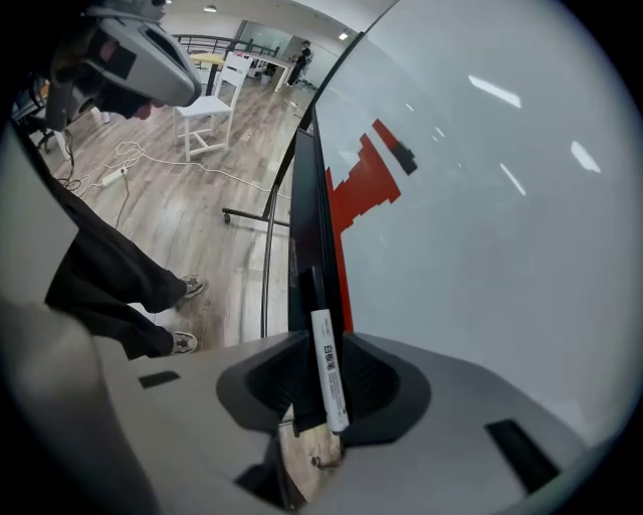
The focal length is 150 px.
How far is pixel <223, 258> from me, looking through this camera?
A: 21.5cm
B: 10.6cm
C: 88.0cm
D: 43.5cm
C
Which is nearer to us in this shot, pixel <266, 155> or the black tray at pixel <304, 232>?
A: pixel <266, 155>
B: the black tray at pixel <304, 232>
B
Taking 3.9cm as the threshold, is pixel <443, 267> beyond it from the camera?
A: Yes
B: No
A
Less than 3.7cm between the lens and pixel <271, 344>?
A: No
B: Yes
A
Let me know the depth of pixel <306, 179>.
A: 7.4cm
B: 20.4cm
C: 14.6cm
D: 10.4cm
B
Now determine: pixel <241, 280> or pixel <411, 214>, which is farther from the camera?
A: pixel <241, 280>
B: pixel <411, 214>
A
